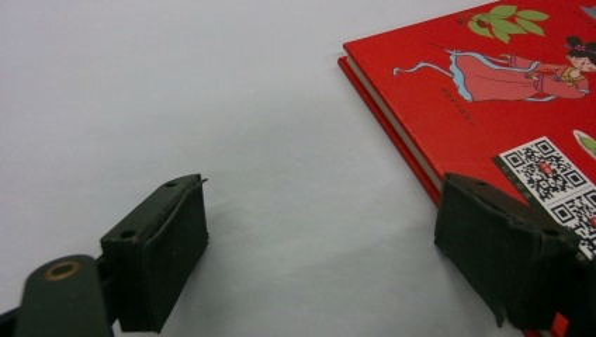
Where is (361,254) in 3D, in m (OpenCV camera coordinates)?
(0.021, 0.028, 0.099)

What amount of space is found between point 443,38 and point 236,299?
0.13 metres

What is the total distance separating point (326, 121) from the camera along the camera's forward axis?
12.5cm

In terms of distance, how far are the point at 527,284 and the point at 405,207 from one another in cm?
4.9

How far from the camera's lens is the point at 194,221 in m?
0.08

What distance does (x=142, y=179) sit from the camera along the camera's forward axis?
0.11 metres

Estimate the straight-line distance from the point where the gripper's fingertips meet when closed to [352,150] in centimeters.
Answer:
1.9

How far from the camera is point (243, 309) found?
91 millimetres

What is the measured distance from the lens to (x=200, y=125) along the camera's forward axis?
12.2 cm

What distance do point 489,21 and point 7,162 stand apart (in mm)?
208

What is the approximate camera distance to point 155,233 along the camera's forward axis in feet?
0.21

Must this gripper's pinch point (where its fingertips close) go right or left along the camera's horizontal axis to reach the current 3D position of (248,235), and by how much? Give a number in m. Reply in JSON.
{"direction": "left", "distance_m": 0.026}

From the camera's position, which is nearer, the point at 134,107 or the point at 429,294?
the point at 429,294

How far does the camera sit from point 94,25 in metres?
0.15

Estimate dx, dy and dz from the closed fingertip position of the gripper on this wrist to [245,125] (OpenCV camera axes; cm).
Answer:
(-3.1, -2.5, 0.9)

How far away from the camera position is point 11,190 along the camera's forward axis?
106 millimetres

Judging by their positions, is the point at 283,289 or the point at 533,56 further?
the point at 533,56

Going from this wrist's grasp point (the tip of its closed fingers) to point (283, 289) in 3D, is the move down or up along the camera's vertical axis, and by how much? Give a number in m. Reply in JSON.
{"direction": "down", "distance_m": 0.030}

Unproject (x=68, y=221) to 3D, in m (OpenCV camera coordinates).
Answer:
(-0.078, 0.018, 0.102)

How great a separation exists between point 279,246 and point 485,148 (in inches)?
3.08

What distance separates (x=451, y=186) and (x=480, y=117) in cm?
4.8

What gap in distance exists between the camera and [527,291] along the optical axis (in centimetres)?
6.1

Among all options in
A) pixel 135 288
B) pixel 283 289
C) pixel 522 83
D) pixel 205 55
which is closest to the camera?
pixel 135 288

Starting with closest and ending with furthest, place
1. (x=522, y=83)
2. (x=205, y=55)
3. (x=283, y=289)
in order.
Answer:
(x=283, y=289)
(x=522, y=83)
(x=205, y=55)

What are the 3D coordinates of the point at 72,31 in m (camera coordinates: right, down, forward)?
(-0.109, -0.066, 0.146)

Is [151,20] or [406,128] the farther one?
[151,20]
